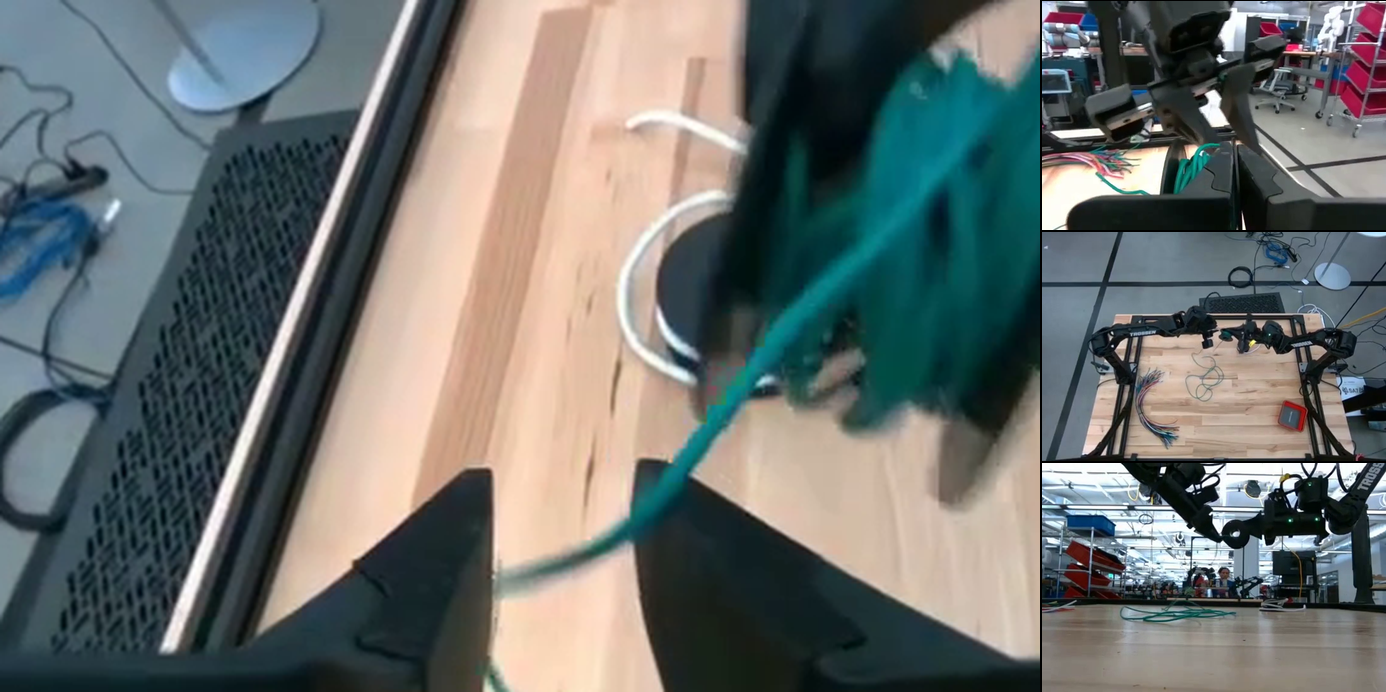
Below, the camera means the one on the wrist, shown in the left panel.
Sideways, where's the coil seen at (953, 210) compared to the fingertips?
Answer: right by 4.0 centimeters
